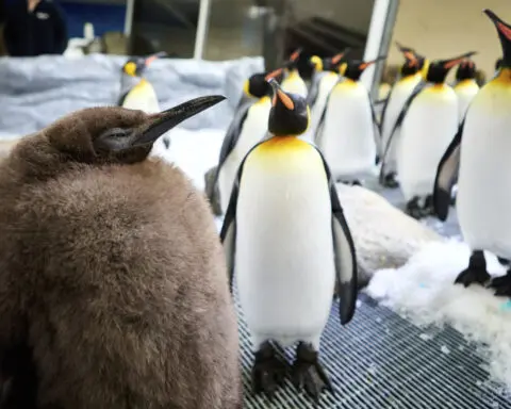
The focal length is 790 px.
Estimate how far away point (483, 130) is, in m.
2.462
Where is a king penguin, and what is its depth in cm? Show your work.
Pixel: (287, 249)
Edge pixels: (275, 83), (300, 387)
Apparent size = sqrt((300 - 275)**2 + (387 - 83)**2) = 305 px
Actual size ~ 80.0 cm
Distance = focal length * actual size / apparent size = 790 * 80.0 / 305 = 207.2 cm
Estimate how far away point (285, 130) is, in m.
2.059
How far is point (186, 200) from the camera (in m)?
1.444
